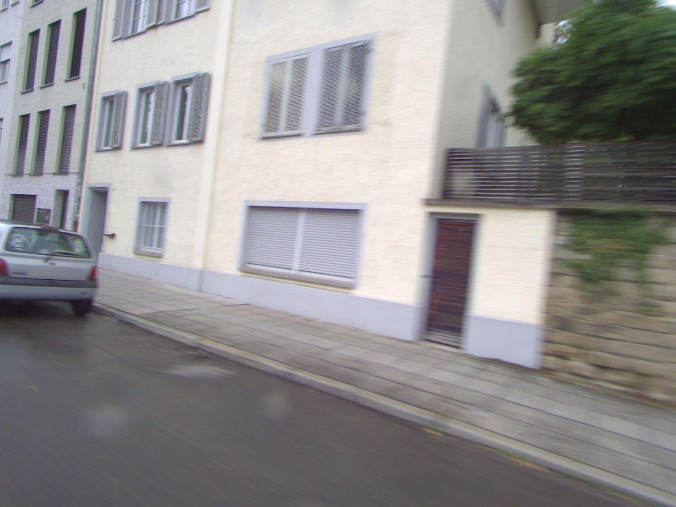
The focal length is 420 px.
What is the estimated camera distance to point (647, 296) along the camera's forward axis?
5.58 meters

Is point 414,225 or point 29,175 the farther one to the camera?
point 29,175

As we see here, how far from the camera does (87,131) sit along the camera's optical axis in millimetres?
14641

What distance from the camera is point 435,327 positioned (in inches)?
295

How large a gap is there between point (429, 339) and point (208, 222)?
254 inches

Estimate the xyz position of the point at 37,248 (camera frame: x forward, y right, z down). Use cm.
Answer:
(755, -520, -9)

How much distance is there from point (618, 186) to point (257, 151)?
750 centimetres

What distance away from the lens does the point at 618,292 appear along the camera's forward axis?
5.77 metres

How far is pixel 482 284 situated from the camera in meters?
6.90

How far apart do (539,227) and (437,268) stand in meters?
1.86

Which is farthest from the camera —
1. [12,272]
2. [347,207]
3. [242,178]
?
[242,178]

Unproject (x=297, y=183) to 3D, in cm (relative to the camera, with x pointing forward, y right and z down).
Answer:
(937, -89, -150)

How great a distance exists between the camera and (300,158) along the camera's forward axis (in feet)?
30.8

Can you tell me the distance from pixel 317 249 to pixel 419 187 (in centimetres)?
264

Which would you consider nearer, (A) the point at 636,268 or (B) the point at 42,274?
(A) the point at 636,268

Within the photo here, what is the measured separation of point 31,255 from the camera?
680 centimetres

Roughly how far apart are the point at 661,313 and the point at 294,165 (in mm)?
7234

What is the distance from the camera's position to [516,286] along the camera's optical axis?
658 cm

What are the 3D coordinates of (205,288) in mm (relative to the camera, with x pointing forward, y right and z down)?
(10754, -3330, 851)

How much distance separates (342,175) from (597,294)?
16.7 ft

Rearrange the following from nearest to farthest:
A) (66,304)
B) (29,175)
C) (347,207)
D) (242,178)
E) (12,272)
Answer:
(12,272), (66,304), (347,207), (242,178), (29,175)

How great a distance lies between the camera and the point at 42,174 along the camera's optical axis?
16.0 m

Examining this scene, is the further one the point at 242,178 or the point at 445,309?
the point at 242,178
